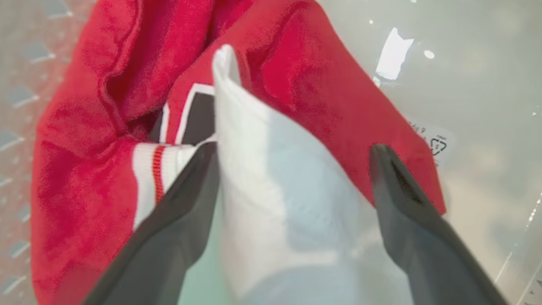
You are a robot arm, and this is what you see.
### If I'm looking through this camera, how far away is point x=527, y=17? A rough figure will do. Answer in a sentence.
From the viewpoint of this photo, point x=527, y=17 is 18 cm away.

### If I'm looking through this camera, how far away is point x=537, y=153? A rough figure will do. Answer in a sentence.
From the viewpoint of this photo, point x=537, y=153 is 19 cm away.

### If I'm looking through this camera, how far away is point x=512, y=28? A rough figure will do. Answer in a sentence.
From the viewpoint of this photo, point x=512, y=28 is 18 cm away.

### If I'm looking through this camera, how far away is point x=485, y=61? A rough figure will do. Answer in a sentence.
From the viewpoint of this photo, point x=485, y=61 is 18 cm away.

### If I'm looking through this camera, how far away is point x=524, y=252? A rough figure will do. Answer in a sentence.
From the viewpoint of this photo, point x=524, y=252 is 19 cm away.

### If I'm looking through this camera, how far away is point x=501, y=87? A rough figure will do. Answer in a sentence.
From the viewpoint of this photo, point x=501, y=87 is 18 cm away.

